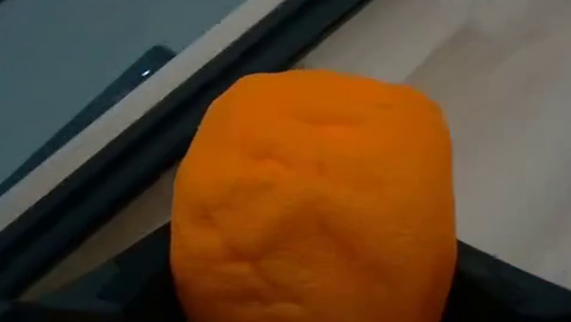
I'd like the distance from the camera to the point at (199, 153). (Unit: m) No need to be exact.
0.08 m from the camera.
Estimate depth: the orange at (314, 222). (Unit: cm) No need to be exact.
Its depth is about 7 cm.
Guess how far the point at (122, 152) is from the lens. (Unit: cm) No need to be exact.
16 cm from the camera.
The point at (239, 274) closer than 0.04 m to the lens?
Nope
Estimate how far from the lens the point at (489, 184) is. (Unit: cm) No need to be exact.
Roughly 18 cm from the viewpoint.
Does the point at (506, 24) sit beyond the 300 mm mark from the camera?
Nope
